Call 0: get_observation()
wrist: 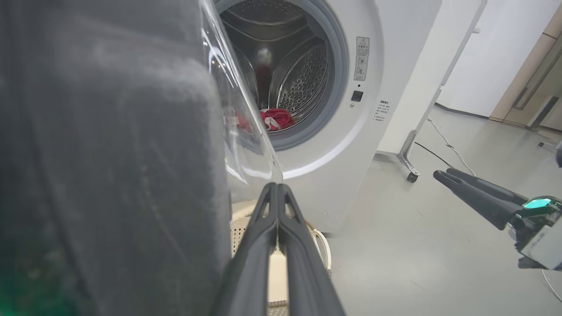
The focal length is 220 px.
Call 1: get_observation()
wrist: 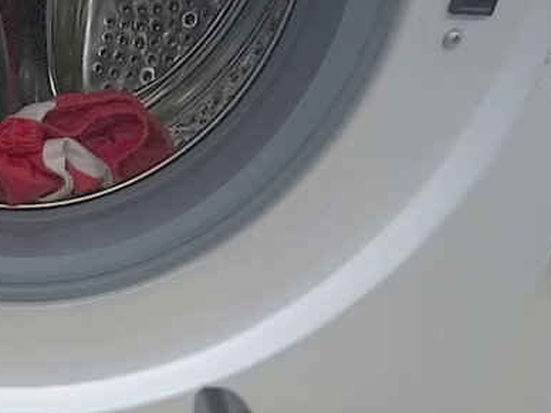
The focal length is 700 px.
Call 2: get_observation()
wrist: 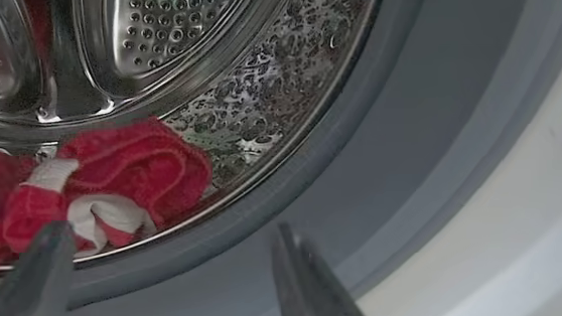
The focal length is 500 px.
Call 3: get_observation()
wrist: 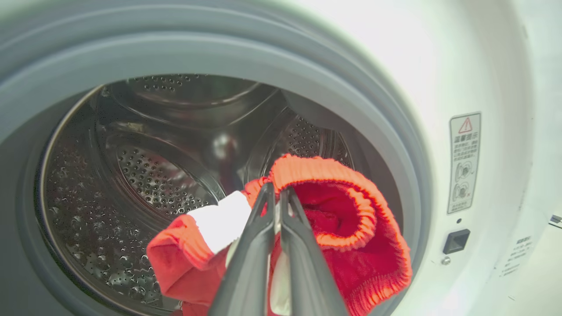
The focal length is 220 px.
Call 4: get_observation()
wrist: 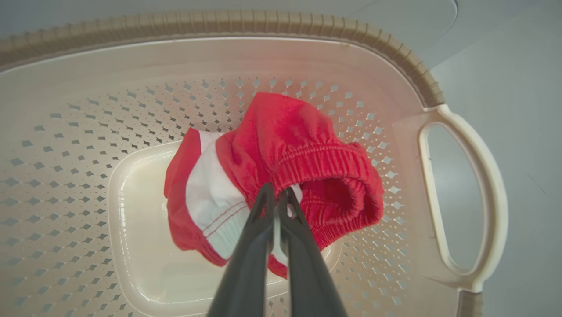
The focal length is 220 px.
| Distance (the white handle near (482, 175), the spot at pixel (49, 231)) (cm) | 28.7 |
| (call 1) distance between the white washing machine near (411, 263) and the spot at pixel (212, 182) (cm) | 11.1 |
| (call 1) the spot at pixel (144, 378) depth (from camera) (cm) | 39.0 |
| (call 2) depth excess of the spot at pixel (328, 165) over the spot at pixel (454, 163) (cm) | 4.6 |
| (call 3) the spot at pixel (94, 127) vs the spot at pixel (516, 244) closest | spot at pixel (516, 244) |
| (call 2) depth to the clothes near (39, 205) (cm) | 20.7 |
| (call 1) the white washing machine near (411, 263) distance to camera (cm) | 38.6 |
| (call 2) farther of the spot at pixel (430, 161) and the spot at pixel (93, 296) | spot at pixel (93, 296) |
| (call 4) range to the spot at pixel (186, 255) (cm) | 22.2 |
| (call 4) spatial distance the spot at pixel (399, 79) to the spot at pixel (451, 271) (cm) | 10.8 |
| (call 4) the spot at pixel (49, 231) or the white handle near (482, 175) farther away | spot at pixel (49, 231) |
